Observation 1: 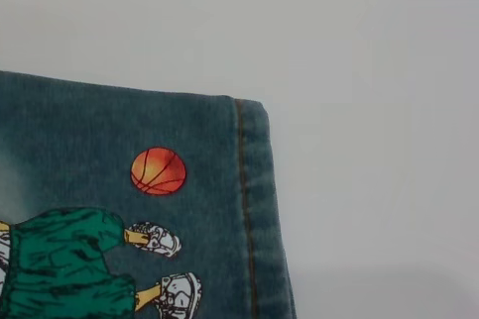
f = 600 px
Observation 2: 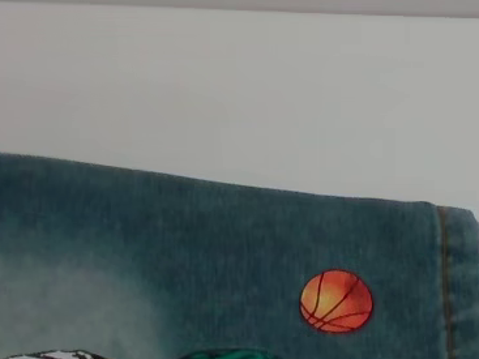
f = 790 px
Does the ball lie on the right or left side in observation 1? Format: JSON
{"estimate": "left"}
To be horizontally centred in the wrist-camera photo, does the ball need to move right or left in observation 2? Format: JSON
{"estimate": "left"}
